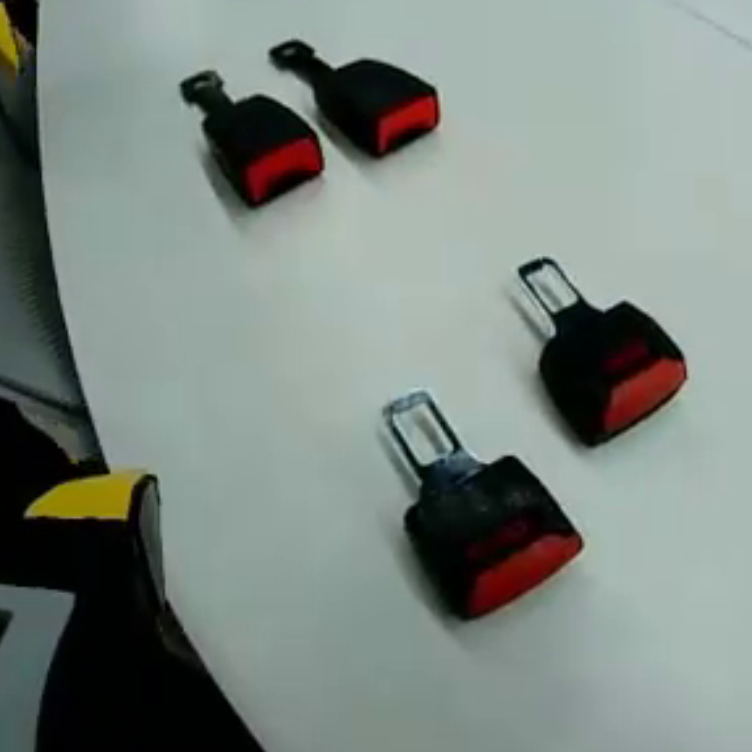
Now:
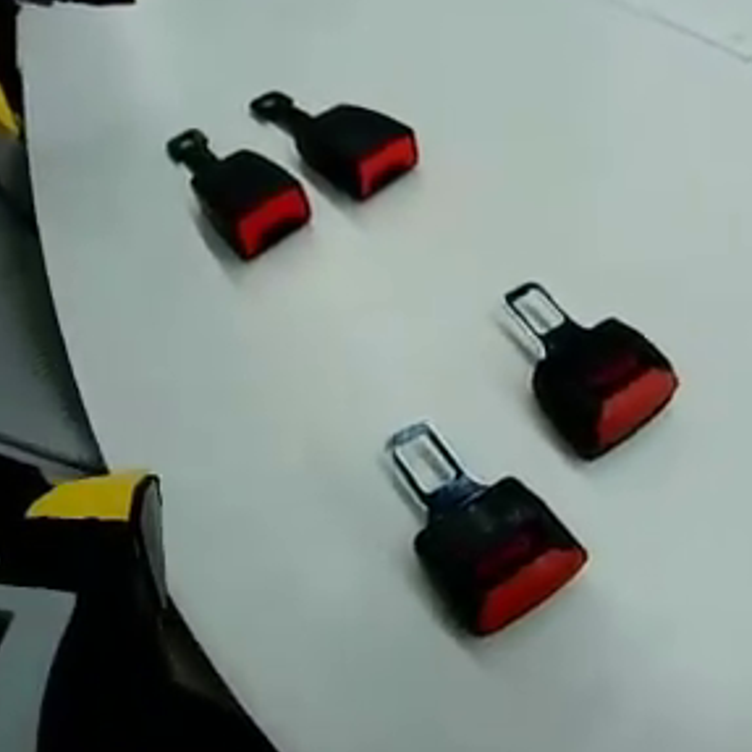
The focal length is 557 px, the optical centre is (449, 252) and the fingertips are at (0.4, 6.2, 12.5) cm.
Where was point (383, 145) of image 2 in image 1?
[404, 103]
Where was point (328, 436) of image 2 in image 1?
[326, 398]
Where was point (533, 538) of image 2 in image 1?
[530, 522]
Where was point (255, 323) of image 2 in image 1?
[259, 275]
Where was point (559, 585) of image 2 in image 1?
[552, 571]
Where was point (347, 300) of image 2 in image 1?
[355, 258]
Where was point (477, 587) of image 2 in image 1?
[468, 569]
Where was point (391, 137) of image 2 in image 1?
[413, 96]
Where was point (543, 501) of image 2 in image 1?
[542, 484]
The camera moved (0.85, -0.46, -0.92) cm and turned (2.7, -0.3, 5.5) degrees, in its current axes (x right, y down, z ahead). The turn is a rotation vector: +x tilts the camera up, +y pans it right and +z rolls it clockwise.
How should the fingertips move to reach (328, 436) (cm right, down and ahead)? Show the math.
Same point in image 1: (326, 398)
Lens distortion: too large to triangulate
Estimated depth ≈ 23.3 cm
Right of the camera ≈ -5.3 cm
Down from the camera ≈ 8.1 cm
Offset = (right, down, depth) - fingertips = (-5.3, 8.1, 23.3) - (0.4, 6.2, 12.5) = (-5.7, 1.9, 10.8) cm
Between the fingers? no
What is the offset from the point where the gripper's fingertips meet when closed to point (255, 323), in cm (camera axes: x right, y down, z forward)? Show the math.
Same point in image 1: (259, 275)
Lens distortion: small
Without the rotation = (259, 275) rotated by (-2.7, 0.3, -5.5) degrees = (266, 319)
Parallax in x = 266 - 255 = 11 px
Pixels from centre = 266 - 449 = -183 px
Depth = (focal length × move right - pixels from centre × move ahead) / parallax = (557 × 0.85 - (-183) × (-0.92)) / 11 = (473.45 - 168.36) / 11 = 305.09 / 11 = 27.7 cm
Right of the camera ≈ -10.1 cm
Down from the camera ≈ 3.7 cm
Offset = (right, down, depth) - fingertips = (-10.1, 3.7, 27.7) - (0.4, 6.2, 12.5) = (-10.5, -2.5, 15.2) cm
Between the fingers? no
